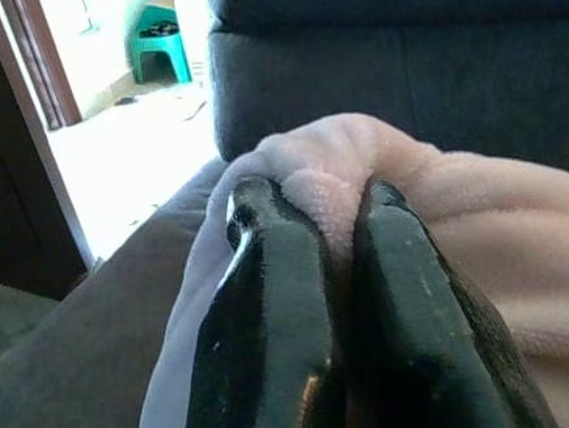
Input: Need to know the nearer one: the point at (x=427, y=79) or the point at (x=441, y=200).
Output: The point at (x=441, y=200) is nearer the lens.
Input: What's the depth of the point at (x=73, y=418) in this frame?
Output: Approximately 398 millimetres.
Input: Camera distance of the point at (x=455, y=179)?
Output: 107 millimetres, roughly.
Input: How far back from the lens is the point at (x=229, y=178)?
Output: The depth is 103 millimetres.
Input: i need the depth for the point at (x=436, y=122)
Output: Approximately 584 millimetres.
